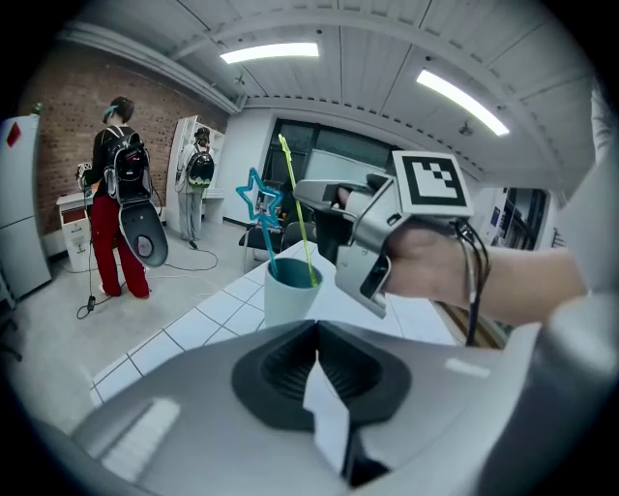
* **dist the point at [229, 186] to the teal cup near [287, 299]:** 3.5 metres
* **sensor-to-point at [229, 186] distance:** 2.8 metres
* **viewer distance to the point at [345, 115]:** 2.1 metres
